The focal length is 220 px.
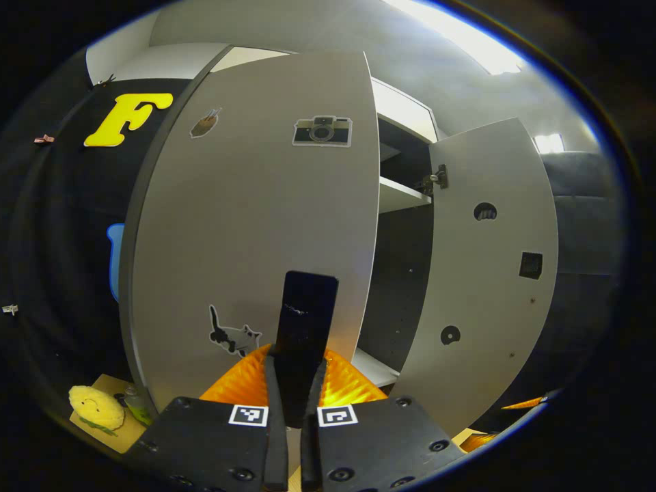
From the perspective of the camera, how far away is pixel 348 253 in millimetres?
174

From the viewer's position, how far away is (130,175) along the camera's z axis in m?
0.33

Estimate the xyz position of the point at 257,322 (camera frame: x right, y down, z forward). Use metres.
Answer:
(-0.053, 0.069, 0.156)

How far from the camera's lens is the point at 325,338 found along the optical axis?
0.411ft

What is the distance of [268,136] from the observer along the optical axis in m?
0.18

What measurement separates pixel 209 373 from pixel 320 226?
184mm

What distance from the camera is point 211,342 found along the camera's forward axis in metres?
0.15

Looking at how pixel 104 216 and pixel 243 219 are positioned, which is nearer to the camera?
pixel 243 219

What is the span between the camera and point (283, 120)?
18.1 cm

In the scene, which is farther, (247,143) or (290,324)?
(247,143)

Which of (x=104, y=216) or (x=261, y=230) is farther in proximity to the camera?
(x=104, y=216)

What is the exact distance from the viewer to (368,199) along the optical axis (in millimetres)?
175

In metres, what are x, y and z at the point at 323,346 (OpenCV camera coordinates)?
(-0.001, 0.071, 0.124)

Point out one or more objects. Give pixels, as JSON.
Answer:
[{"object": "plush toy", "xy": [96, 408]}]

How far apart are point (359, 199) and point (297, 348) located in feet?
0.44

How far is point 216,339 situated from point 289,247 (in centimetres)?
11.0

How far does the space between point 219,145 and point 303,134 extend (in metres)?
0.08

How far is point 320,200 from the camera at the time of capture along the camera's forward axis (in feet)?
0.58
